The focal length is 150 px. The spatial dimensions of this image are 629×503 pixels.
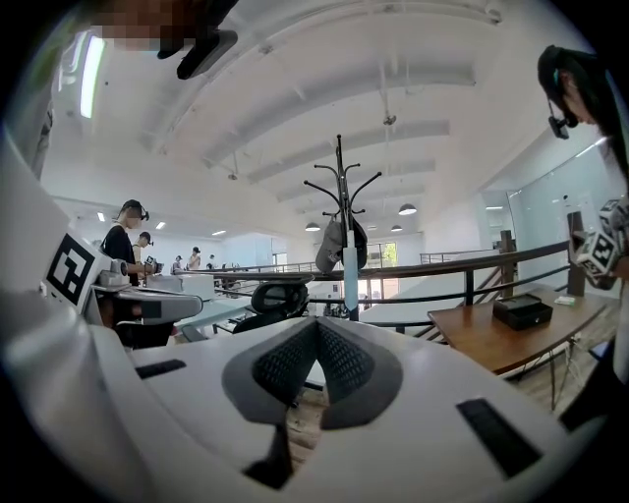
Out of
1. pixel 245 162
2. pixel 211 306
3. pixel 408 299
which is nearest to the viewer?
pixel 408 299

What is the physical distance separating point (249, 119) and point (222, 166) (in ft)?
5.154

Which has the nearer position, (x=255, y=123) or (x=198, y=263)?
(x=255, y=123)

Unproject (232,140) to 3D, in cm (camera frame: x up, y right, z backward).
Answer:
(228.4, -177.4, -247.8)

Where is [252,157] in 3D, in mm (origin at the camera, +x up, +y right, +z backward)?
(2294, -1615, -3213)

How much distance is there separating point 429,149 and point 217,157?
5262 mm

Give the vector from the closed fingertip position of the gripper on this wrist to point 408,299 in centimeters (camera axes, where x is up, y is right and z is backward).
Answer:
(-31.2, 67.4, -84.2)

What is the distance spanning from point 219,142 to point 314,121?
2.053 m

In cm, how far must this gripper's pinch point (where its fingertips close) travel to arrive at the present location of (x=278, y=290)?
55.3

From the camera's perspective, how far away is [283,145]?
3.018 m

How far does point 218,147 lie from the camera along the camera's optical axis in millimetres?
2561

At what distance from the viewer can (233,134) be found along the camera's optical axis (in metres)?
2.309

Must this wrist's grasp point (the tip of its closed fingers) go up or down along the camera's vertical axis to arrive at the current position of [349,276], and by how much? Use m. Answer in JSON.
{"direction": "down", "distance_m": 0.070}

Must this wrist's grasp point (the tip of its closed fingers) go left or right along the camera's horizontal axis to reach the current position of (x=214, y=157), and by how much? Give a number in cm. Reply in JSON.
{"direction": "left", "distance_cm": 242.3}

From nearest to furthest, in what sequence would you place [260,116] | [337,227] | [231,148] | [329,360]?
[329,360] < [337,227] < [260,116] < [231,148]

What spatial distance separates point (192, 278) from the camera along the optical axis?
1223 mm

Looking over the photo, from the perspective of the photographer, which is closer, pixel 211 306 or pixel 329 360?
pixel 329 360

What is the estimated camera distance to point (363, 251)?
0.748 meters

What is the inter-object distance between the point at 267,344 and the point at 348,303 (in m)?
0.624

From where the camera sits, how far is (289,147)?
3104mm

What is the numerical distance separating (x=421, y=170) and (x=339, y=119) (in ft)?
9.768

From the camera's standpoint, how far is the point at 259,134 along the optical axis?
2.426 meters

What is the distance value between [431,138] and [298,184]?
13.031 ft

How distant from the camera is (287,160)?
140.64 inches

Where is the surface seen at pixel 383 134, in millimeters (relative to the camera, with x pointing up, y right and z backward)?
(2579, 1507, -2670)

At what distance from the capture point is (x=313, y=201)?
5490 millimetres

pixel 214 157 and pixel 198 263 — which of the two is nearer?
pixel 214 157
